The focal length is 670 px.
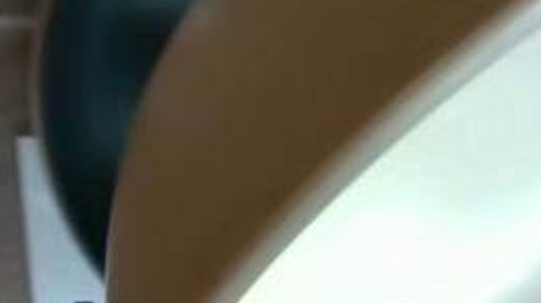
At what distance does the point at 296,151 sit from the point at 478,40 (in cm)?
1.8

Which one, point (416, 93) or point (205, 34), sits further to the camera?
point (205, 34)

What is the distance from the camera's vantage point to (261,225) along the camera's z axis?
2.58 inches

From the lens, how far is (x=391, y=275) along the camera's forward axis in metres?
0.161

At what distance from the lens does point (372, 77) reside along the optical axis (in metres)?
0.065

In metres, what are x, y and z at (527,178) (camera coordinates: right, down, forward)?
(0.055, 0.005, 0.163)

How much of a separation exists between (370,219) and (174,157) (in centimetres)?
8.2

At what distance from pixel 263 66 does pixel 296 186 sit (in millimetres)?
15

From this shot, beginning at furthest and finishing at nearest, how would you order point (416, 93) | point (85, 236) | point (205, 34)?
point (85, 236)
point (205, 34)
point (416, 93)

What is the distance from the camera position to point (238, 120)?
0.073 m

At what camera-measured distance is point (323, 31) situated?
0.232 feet

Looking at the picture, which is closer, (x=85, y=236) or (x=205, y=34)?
(x=205, y=34)

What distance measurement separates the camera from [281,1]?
3.02 inches

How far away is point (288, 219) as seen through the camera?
0.065 m

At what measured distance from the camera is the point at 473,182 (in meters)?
0.160

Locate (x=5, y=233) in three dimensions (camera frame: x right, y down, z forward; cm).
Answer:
(-9.5, 3.0, 23.0)

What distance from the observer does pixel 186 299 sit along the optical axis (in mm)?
68

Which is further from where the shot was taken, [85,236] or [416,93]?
[85,236]

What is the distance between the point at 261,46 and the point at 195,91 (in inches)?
0.42

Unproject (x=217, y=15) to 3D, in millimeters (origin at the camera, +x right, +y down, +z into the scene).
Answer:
(-7, -17, 84)

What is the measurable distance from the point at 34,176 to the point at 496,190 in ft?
0.487

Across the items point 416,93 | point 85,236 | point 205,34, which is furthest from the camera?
point 85,236

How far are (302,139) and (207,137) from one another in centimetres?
1.4
